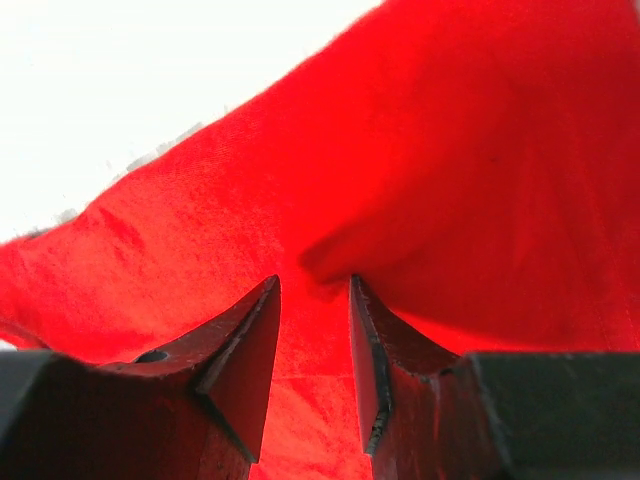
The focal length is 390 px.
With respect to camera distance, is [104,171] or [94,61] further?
[104,171]

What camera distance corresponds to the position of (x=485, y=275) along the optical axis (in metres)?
0.122

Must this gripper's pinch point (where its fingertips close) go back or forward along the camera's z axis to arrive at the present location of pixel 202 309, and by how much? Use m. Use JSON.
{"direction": "forward", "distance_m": 0.054}

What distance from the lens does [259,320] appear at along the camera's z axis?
0.367ft

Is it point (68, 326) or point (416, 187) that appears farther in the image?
point (68, 326)

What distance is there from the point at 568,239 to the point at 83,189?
8.85 inches

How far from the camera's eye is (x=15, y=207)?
0.867 ft

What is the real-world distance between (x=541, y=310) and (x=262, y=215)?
0.101 meters

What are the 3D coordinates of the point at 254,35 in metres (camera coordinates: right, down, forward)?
(-0.022, -0.061, 0.117)

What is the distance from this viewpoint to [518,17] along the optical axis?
0.286 feet

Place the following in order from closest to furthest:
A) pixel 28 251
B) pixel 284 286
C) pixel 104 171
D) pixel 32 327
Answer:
pixel 284 286 → pixel 104 171 → pixel 28 251 → pixel 32 327

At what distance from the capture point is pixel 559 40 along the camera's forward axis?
86mm

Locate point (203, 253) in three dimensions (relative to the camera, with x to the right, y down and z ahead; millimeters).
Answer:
(-57, 7, 179)

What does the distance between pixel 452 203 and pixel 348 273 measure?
0.162ft

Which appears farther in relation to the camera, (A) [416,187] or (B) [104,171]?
(B) [104,171]

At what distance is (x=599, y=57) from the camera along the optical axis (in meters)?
0.084

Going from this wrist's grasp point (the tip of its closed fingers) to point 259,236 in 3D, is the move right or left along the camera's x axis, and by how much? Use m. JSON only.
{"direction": "left", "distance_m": 0.022}

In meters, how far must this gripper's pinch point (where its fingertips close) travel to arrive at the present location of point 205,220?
0.056

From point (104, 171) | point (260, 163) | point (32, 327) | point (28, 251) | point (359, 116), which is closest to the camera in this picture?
point (359, 116)

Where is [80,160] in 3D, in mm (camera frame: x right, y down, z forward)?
(-125, -39, 197)

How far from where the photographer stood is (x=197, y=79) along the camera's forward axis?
0.136 m

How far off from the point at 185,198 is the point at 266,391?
0.088 meters

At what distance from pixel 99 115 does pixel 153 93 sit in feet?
0.132

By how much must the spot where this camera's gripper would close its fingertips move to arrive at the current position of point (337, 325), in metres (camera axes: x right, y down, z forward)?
(0.009, 0.018, 0.015)

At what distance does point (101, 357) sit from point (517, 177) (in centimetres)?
29.5

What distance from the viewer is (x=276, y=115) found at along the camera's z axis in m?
0.128

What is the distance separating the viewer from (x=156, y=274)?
8.08 inches
